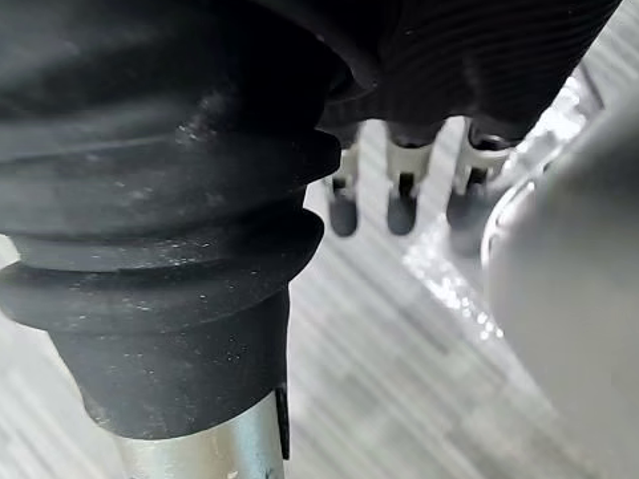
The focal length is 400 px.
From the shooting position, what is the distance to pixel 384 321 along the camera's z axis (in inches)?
24.30

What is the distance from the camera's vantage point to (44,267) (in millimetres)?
64

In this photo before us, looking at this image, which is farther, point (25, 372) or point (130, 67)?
point (25, 372)

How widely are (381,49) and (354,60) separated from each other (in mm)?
17

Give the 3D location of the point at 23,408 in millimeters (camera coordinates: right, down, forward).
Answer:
(-605, 347, 829)

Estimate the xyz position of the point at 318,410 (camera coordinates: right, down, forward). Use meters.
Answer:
(-0.002, 0.287, 0.650)

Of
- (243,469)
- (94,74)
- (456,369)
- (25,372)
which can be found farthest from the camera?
(25,372)

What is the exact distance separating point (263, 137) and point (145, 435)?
0.059 metres

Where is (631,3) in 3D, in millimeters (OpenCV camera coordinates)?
(421, -319, 536)

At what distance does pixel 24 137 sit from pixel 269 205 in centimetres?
3.3

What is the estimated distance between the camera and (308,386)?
25.72 inches

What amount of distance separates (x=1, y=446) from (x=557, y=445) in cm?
108.2

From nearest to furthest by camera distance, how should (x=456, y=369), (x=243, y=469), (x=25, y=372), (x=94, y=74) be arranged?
(x=94, y=74)
(x=243, y=469)
(x=456, y=369)
(x=25, y=372)

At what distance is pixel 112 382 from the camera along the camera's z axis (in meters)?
0.071

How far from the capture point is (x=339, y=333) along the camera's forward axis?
0.636 m

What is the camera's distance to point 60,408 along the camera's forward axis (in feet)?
2.634

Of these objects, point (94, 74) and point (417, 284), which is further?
point (417, 284)

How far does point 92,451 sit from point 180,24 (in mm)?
965

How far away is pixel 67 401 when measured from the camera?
2.617 ft

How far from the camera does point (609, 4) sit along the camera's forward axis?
85 mm

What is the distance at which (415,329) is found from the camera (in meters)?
0.605

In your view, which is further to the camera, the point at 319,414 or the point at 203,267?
the point at 319,414

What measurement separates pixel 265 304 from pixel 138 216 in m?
0.026
